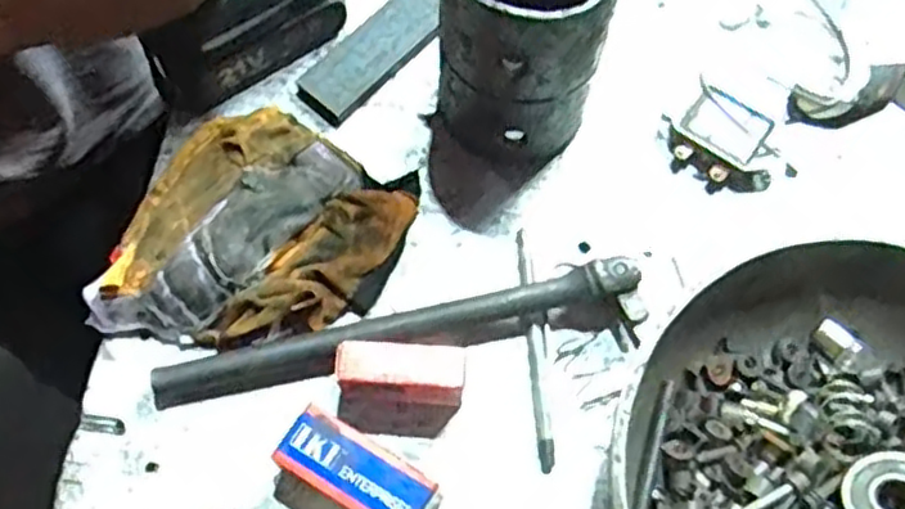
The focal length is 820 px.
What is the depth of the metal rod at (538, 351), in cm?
43.7
